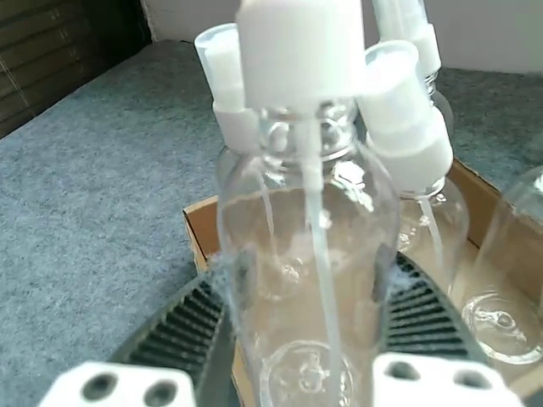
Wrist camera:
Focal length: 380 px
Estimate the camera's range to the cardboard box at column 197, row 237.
about 0.241 meters
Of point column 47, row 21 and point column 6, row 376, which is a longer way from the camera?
point column 47, row 21
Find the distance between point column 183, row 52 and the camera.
about 0.541 meters
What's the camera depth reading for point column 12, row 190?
about 0.354 meters
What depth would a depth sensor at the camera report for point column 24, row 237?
about 0.304 meters
